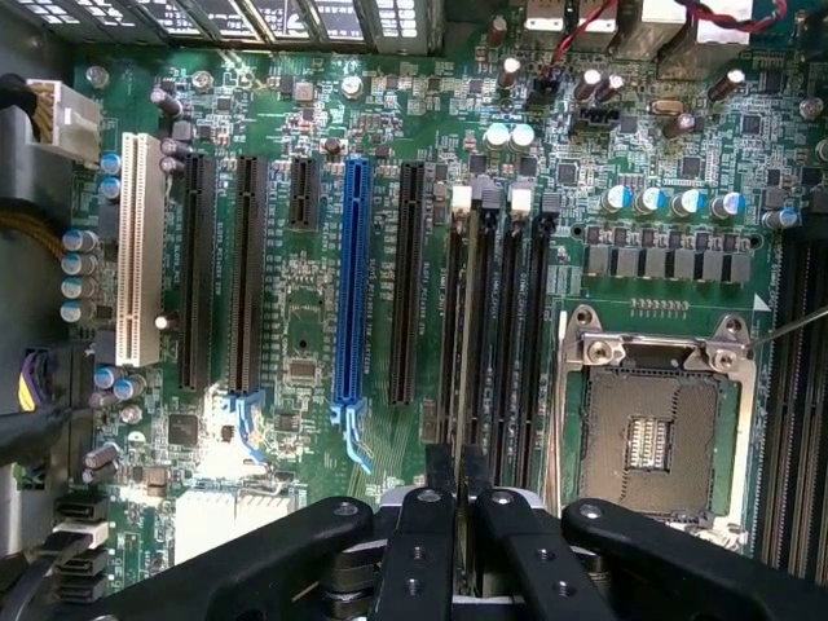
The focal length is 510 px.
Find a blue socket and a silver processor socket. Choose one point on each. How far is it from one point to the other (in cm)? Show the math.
Blue socket: pixel (349, 278), depth ≈ 18.9 cm
Silver processor socket: pixel (655, 434), depth ≈ 19.3 cm
Gap in the image plane ≈ 13.0 cm
Depth gap = 19.3 - 18.9 = 0.4 cm
Total distance = sqrt(gap in the image plane^2 + depth gap^2) = sqrt(13.0^2 + 0.4^2) = 13.0 cm
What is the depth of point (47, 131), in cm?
17.0
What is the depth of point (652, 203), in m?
0.182
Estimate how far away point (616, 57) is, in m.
0.186
